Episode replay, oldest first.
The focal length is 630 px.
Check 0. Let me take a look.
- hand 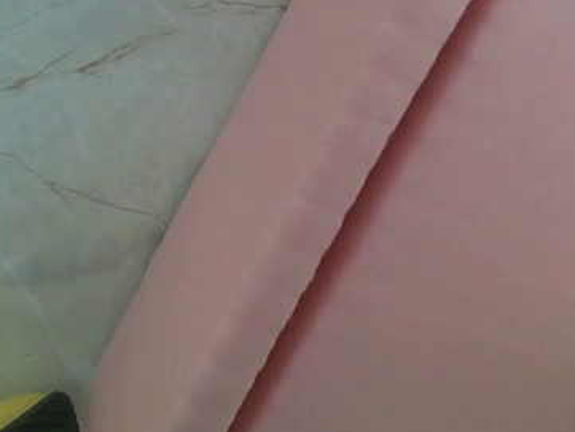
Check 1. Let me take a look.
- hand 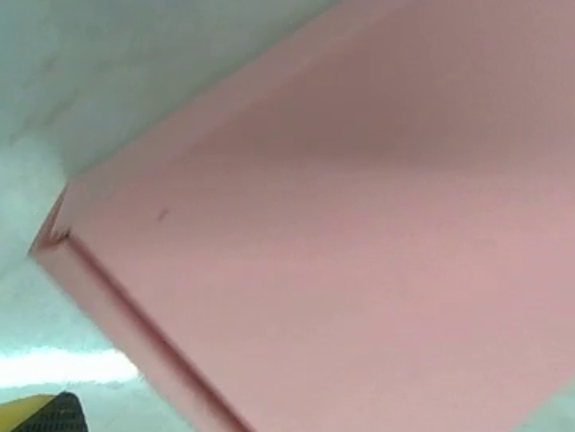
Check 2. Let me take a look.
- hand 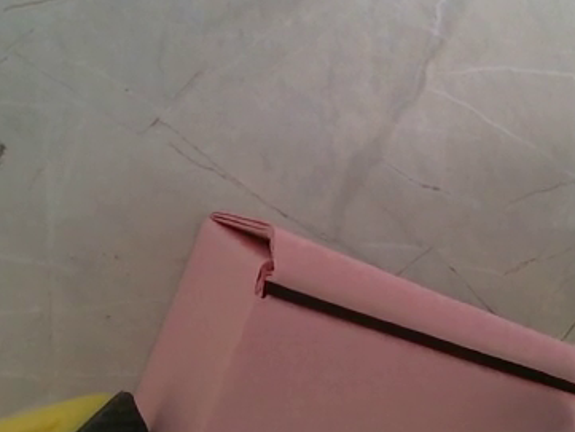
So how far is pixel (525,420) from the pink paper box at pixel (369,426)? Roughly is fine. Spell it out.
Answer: twenty-five millimetres
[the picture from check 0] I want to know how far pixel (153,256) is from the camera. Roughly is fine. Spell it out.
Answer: ninety-six millimetres
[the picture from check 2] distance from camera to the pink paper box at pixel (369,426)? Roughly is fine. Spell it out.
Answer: eighty-three millimetres
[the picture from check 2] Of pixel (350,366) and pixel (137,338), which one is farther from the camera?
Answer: pixel (137,338)
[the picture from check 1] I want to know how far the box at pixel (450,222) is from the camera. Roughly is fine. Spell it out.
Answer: one hundred thirty millimetres
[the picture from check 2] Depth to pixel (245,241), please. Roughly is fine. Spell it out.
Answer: ninety-two millimetres
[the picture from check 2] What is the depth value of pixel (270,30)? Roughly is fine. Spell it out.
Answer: one hundred twelve millimetres
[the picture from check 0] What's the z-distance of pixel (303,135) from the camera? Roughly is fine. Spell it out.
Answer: seventy-one millimetres
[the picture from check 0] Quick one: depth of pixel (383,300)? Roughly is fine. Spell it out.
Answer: seventy-seven millimetres
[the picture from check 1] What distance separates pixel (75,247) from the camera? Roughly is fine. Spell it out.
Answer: one hundred seventeen millimetres
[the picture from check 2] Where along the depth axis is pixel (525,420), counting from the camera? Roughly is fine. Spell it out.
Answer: eighty-nine millimetres
